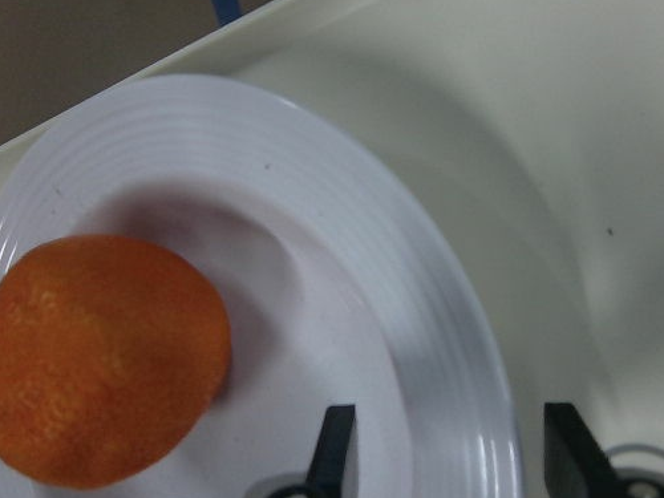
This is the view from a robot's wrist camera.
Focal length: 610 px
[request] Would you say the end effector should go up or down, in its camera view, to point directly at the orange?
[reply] Up.
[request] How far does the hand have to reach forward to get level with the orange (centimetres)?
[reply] 1.2 centimeters.
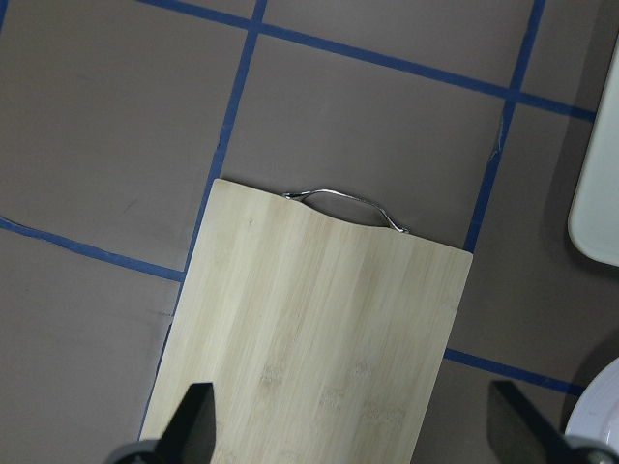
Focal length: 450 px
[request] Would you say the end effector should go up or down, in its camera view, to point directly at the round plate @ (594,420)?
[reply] Down.
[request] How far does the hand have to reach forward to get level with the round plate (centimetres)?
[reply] 21.3 centimeters.
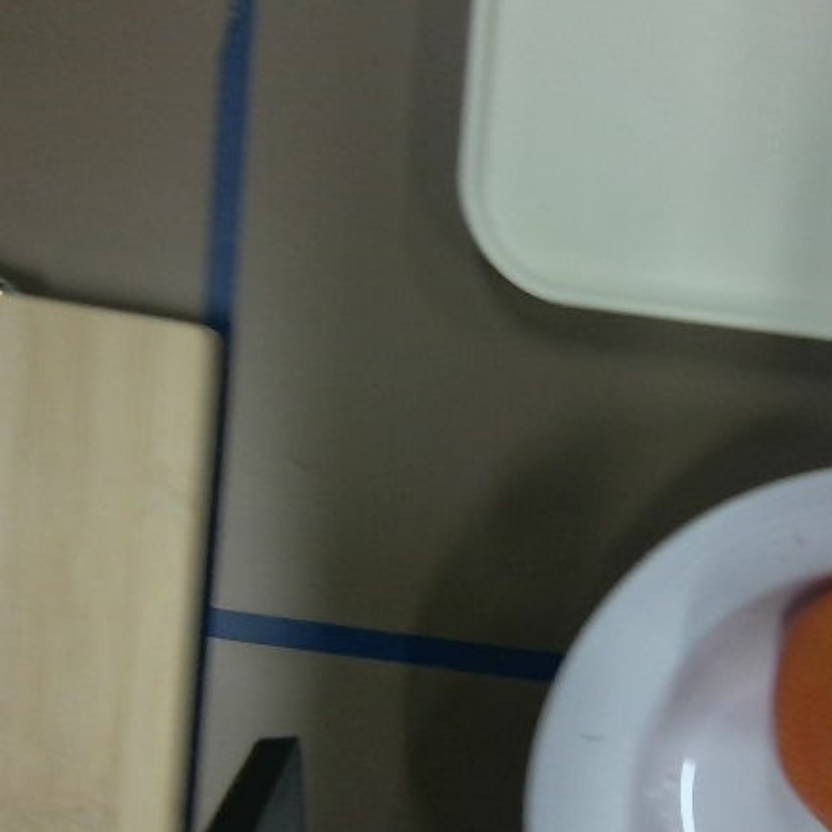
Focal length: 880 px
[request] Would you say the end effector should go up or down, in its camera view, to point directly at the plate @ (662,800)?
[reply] Down.
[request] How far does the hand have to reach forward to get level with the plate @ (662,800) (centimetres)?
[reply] 12.1 centimeters.
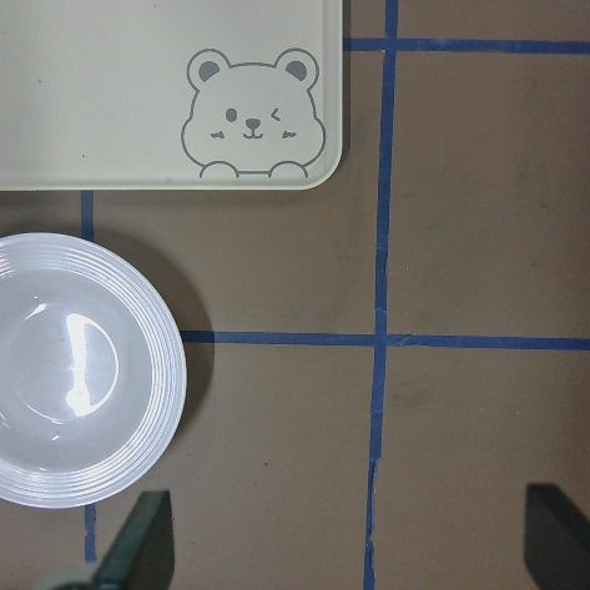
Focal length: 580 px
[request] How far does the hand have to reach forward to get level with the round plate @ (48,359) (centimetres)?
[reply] 32.5 centimeters.
